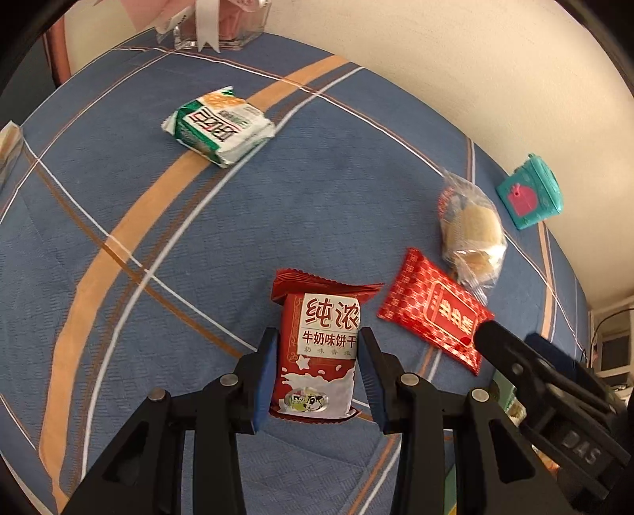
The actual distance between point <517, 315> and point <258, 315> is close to 263 millimetres.
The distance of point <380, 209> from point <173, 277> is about 151 millimetres.
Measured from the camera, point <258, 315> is 134 millimetres away.
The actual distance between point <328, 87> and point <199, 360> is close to 281 millimetres.
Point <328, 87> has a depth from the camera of 213 millimetres.
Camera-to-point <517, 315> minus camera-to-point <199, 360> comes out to 80 millimetres.
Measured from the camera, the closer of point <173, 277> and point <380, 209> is point <173, 277>.
